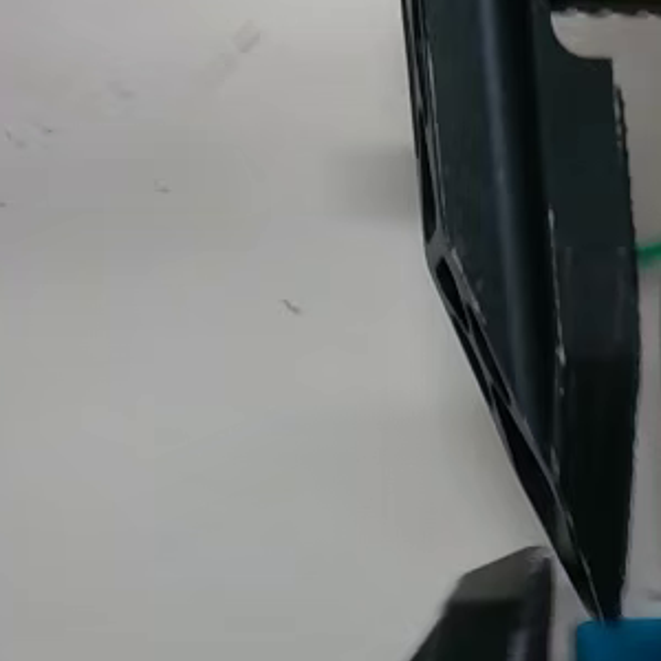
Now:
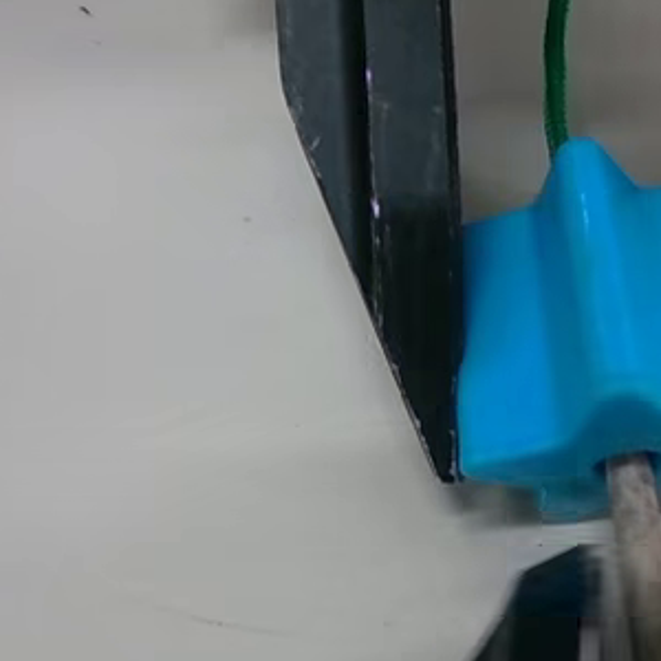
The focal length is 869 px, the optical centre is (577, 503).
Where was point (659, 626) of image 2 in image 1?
moved
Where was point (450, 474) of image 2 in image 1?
moved
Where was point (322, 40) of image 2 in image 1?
moved
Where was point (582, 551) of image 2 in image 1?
on the gripper
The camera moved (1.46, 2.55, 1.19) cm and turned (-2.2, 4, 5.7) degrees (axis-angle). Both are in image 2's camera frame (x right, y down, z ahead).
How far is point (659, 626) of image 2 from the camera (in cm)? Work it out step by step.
In image 1: it moved, so can't triangulate
Depth by eye ~ 9.6 cm
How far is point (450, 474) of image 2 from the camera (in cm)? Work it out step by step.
In image 1: it moved, so can't triangulate
Depth by eye ~ 9.8 cm
